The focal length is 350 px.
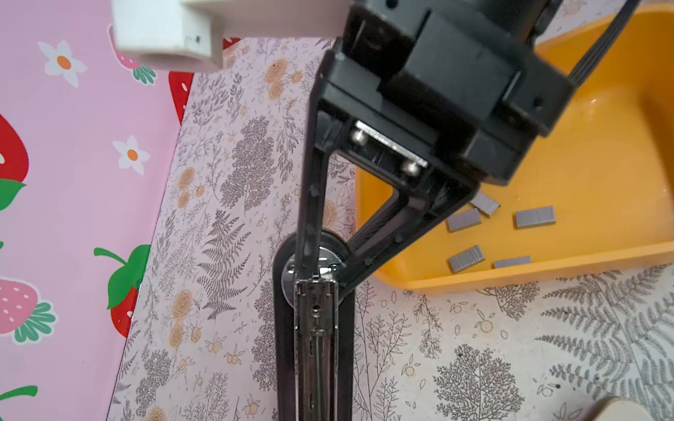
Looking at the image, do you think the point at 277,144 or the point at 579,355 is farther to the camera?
the point at 277,144

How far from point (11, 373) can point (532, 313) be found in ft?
1.958

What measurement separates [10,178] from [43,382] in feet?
0.854

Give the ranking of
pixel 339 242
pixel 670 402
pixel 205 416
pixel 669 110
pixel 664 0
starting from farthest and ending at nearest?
pixel 205 416, pixel 664 0, pixel 669 110, pixel 670 402, pixel 339 242

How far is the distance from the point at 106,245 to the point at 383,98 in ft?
1.898

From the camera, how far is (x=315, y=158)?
0.412 ft

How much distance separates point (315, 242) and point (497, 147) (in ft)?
0.227

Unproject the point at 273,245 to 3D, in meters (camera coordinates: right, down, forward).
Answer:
(-0.081, 0.043, 0.430)

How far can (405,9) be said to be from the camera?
0.093 meters

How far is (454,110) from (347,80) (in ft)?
0.118

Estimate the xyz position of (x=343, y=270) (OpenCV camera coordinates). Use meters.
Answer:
(0.002, 0.024, 0.143)

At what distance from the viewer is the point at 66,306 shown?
1.566 ft

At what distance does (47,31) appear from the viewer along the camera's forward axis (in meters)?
0.542

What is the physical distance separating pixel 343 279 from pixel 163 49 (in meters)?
0.100

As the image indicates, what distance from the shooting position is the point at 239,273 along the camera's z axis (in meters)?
0.441

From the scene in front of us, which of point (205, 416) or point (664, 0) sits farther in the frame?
point (205, 416)

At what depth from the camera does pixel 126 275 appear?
55.7cm

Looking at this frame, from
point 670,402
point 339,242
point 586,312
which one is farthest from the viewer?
point 586,312

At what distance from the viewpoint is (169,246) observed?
1.786 feet

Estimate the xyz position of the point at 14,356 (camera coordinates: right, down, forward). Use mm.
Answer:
(-417, 176, 415)

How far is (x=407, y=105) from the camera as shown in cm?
11.5

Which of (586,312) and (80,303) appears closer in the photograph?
(586,312)

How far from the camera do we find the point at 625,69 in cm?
28.7
